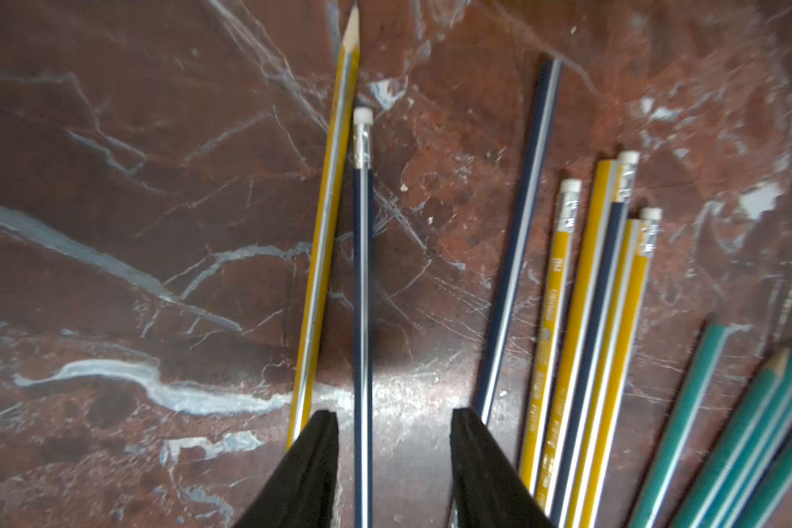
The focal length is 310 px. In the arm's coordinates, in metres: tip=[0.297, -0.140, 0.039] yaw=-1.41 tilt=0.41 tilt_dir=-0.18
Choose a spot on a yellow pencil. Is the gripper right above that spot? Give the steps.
Yellow pencil: at (348, 59)
Spot straight below the gripper: (383, 376)
Gap right in the picture ≈ -0.012 m
Gap up in the picture ≈ 0.111 m
Picture right, in the arm's axes = (cos(yaw), sin(yaw)) = (cos(-1.41), sin(-1.41)) = (0.160, -0.987)
Picture up, in the arm's axes = (-sin(yaw), cos(yaw)) = (0.987, 0.160)
Move = gap right × picture right + gap up × picture up = -0.012 × (0.160, -0.987) + 0.111 × (0.987, 0.160) = (0.108, 0.030) m
Target = tip + move = (0.297, -0.140) + (0.108, 0.030) = (0.405, -0.110) m
Distance to move = √(0.108² + 0.030²) = 0.112 m
Lined up (within 0.02 m)? 0.112 ≥ 0.02, so no
